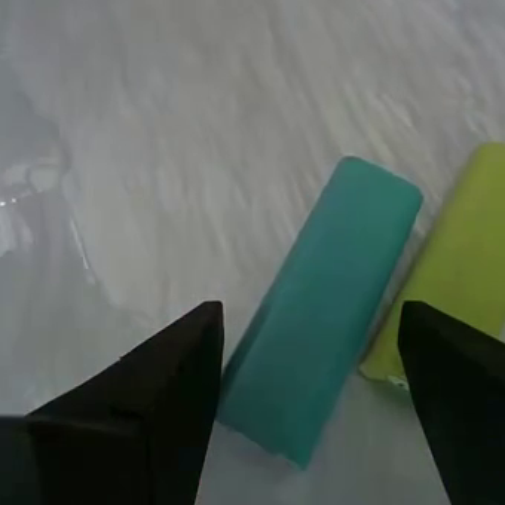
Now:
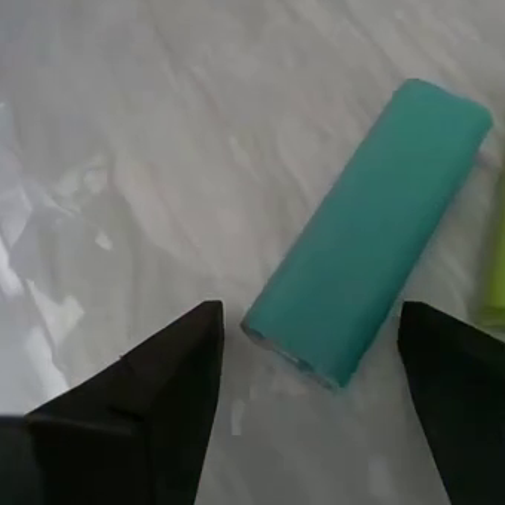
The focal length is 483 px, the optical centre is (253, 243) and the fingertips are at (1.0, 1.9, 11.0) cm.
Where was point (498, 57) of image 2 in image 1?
[427, 148]
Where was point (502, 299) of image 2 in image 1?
[380, 365]
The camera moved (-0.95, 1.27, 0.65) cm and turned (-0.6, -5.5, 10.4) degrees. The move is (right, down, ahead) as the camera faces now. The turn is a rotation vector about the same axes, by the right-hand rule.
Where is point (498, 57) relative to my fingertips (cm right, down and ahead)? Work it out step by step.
Match in image 1: (427, 148)
Lens distortion: small
With the camera's turn undone = (427, 148) rotated by (0.6, 5.5, -10.4) degrees = (460, 104)
Shift in y = 104 − 57 = 47 px
Pixels from centre = 104 − 243 = -139 px
Depth = (focal length × move down − pixels from centre × move ahead) / shift = (483 × 1.27 − (-139) × 0.65) / 47 = (613.41 − (-90.35)) / 47 = 703.76 / 47 = 15.0 cm
Right of the camera ≈ 7.7 cm
Down from the camera ≈ -5.9 cm
Offset = (right, down, depth) − fingertips = (7.7, -5.9, 15.0) − (1.0, 1.9, 11.0) = (6.7, -7.8, 4.0) cm
Would closing now pinch that exact spot? no
